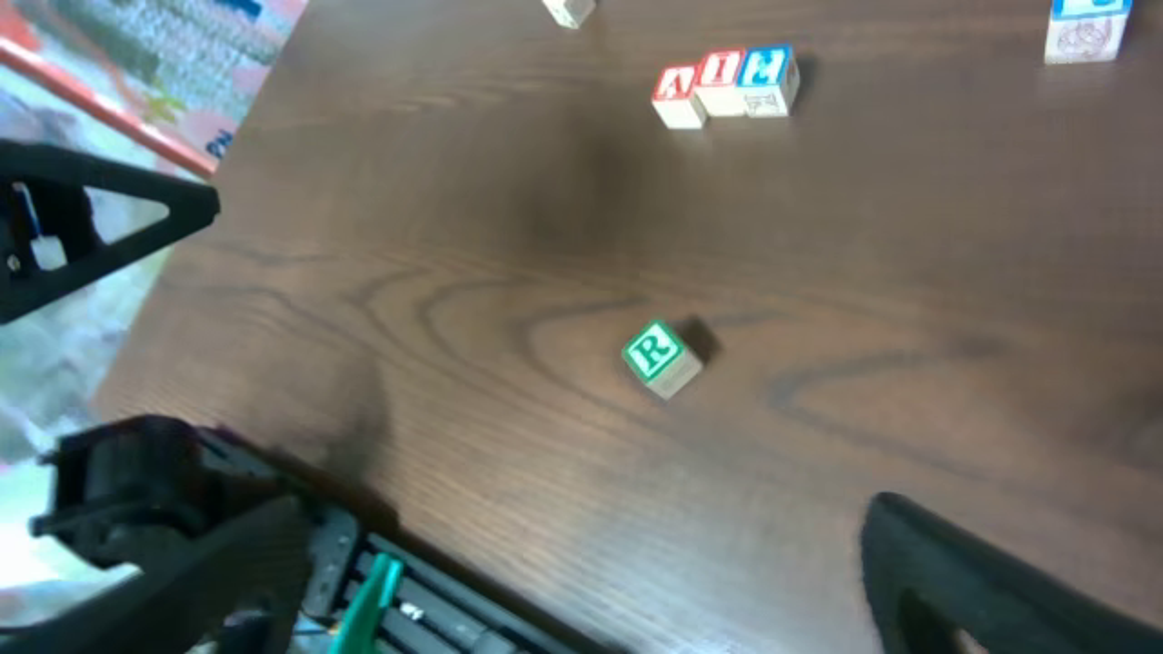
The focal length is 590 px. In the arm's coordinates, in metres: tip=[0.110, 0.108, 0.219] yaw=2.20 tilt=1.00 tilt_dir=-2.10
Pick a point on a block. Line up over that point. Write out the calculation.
Block: at (1080, 35)
Where the gripper would land: (840, 586)
Gap right in the picture: about 0.158 m
Gap up in the picture: about 0.250 m
Picture right, in the arm's axes = (cos(yaw), sin(yaw)) = (cos(2.20), sin(2.20)) = (-0.589, 0.808)
Picture up, in the arm's axes = (-sin(yaw), cos(yaw)) = (-0.808, -0.589)
Move = gap right * picture right + gap up * picture up = 0.158 * (-0.589, 0.808) + 0.250 * (-0.808, -0.589) = (-0.295, -0.020) m
New position = tip + move = (0.110, 0.108) + (-0.295, -0.020) = (-0.185, 0.088) m
Length of the move = sqrt((-0.295)^2 + (-0.020)^2) = 0.296 m
Already lined up (within 0.02 m)? 0.296 >= 0.02, so no
